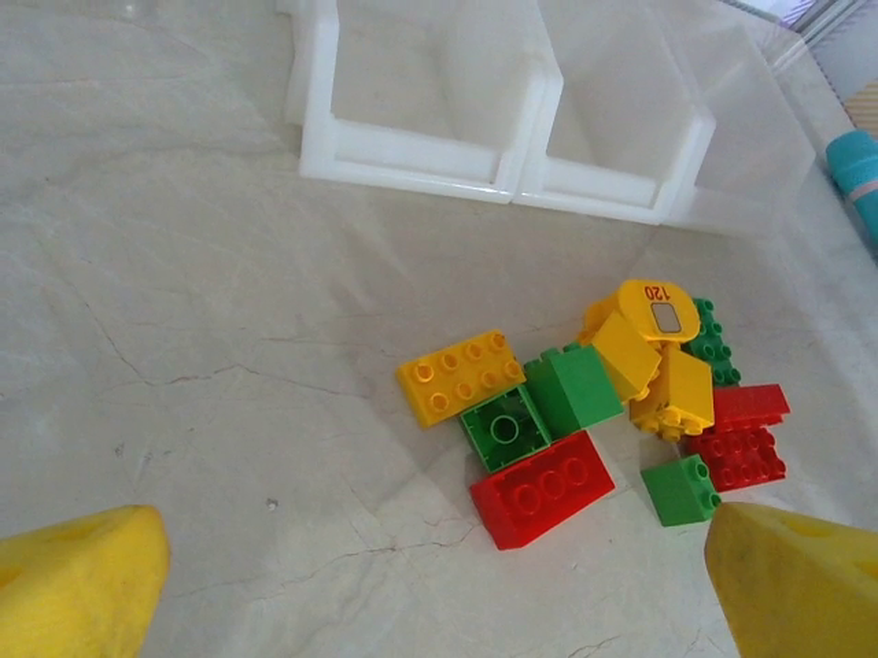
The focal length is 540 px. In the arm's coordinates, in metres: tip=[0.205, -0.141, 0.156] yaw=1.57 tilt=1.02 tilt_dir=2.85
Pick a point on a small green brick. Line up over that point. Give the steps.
Small green brick: pixel (681, 490)
Where the gripper would land: (276, 584)
Offset right in the image ≈ 0.196 m
Offset up in the image ≈ 0.046 m
Image right, in the arm's axes = (cos(yaw), sin(yaw)) = (cos(1.57), sin(1.57)) = (0.001, 1.000)
Image up, in the arm's axes = (-sin(yaw), cos(yaw)) = (-1.000, 0.001)
Move = offset right × image right + offset up × image up = 0.196 × (0.001, 1.000) + 0.046 × (-1.000, 0.001) = (-0.046, 0.196) m
Target = tip + move = (0.205, -0.141) + (-0.046, 0.196) = (0.159, 0.055) m
Length of the move = √((-0.046)² + 0.196²) = 0.201 m
Already lined up (within 0.02 m)? 0.201 ≥ 0.02, so no
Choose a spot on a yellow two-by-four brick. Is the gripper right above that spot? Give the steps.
Yellow two-by-four brick: pixel (456, 377)
Where the gripper would land: (276, 584)
Offset right in the image ≈ 0.071 m
Offset up in the image ≈ 0.092 m
Image right, in the arm's axes = (cos(yaw), sin(yaw)) = (cos(1.57), sin(1.57)) = (0.001, 1.000)
Image up, in the arm's axes = (-sin(yaw), cos(yaw)) = (-1.000, 0.001)
Move = offset right × image right + offset up × image up = 0.071 × (0.001, 1.000) + 0.092 × (-1.000, 0.001) = (-0.092, 0.071) m
Target = tip + move = (0.205, -0.141) + (-0.092, 0.071) = (0.113, -0.070) m
Length of the move = √((-0.092)² + 0.071²) = 0.116 m
Lined up (within 0.02 m)? 0.116 ≥ 0.02, so no
